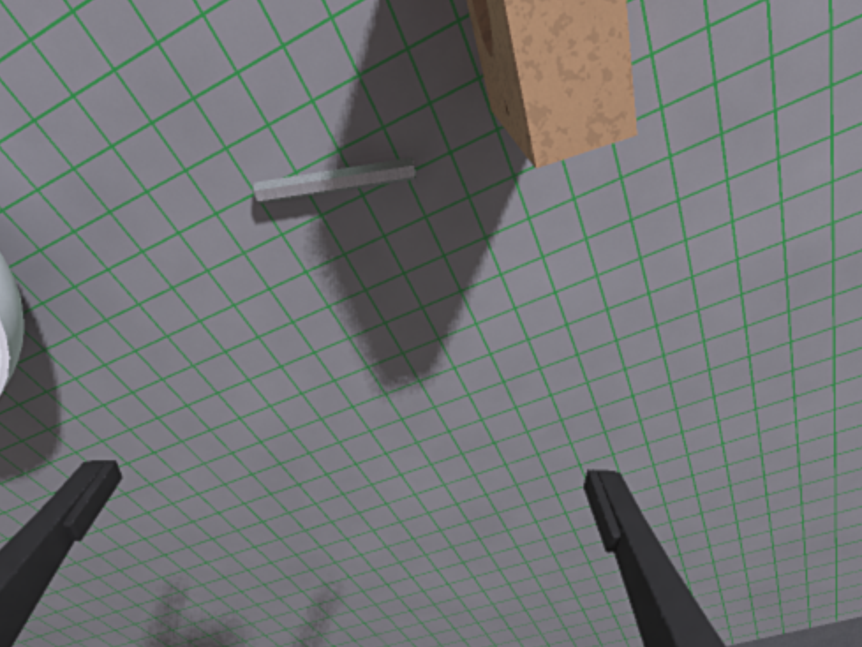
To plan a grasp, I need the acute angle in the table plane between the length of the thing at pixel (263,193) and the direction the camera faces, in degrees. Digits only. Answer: 87
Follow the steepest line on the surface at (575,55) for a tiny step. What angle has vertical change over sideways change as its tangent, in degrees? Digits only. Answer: 0
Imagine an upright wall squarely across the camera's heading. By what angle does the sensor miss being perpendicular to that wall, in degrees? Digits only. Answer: 32
